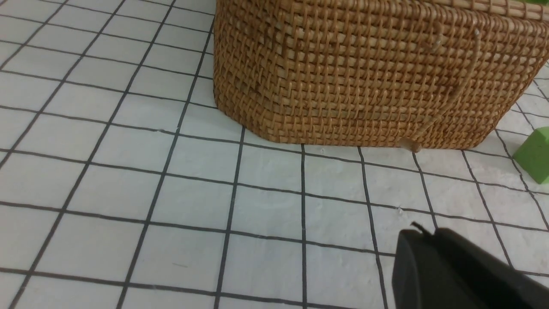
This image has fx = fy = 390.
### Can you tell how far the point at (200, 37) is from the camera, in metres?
0.382 metres.

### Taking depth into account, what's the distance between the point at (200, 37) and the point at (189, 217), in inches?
That's roughly 8.5 inches.

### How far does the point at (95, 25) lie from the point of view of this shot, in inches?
14.2 inches, roughly.

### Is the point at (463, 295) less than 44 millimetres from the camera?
No.

